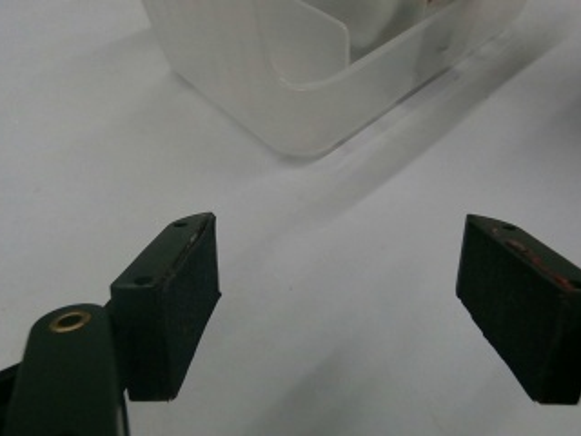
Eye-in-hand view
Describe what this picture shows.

Two dark gripper jaws are spread apart over a plain white surface, with part of a translucent plastic bin at the top of the view.

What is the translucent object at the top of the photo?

It is a plastic bin with a cut-out in its side.

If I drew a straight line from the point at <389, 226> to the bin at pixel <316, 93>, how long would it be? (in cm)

Roughly 6.7 cm

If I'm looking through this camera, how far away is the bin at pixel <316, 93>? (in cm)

Roughly 15.9 cm

